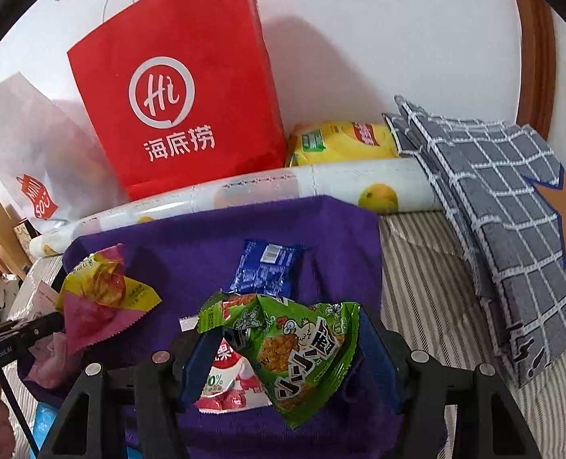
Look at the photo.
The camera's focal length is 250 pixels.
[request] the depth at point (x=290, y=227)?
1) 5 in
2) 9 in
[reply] 2
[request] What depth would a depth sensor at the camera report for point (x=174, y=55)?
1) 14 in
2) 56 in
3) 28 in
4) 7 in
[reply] 4
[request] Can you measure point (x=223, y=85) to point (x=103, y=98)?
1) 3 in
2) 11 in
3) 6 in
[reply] 3
